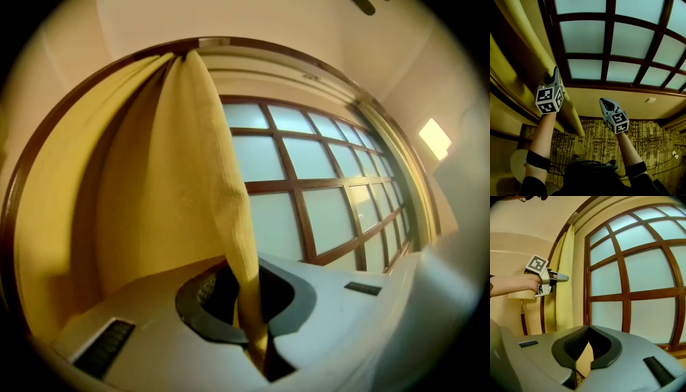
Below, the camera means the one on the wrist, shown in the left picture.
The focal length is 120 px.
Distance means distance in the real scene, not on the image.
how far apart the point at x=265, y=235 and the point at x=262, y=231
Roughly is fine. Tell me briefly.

Estimated: 16 millimetres.

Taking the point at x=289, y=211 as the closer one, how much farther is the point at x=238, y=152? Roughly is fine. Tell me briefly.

Around 63 millimetres, I think.

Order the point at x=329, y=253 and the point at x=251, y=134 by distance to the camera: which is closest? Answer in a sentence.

The point at x=329, y=253 is nearer the lens.

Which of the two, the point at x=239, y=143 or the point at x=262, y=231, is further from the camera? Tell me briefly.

The point at x=239, y=143.

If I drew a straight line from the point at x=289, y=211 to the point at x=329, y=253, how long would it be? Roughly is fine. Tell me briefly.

Close to 215 millimetres.

